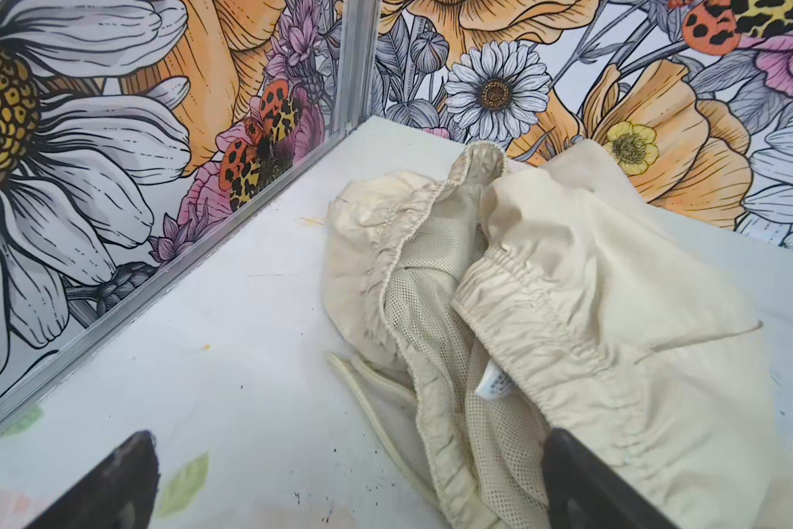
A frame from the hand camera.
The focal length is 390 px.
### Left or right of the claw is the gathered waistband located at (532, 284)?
Right.

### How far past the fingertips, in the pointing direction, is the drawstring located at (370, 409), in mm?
Roughly 105 millimeters.

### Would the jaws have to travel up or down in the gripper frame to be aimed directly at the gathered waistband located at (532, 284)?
Down.

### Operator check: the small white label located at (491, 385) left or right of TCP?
Right.

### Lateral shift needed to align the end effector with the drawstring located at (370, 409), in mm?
12 millimeters to the right.

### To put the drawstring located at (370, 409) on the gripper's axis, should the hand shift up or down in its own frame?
Down.

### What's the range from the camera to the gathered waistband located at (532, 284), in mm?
Roughly 203 millimeters.

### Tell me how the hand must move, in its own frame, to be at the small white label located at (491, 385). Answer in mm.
69 millimeters to the right, 58 millimeters down, 75 millimeters forward.

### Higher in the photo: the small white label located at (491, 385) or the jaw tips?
The small white label located at (491, 385).

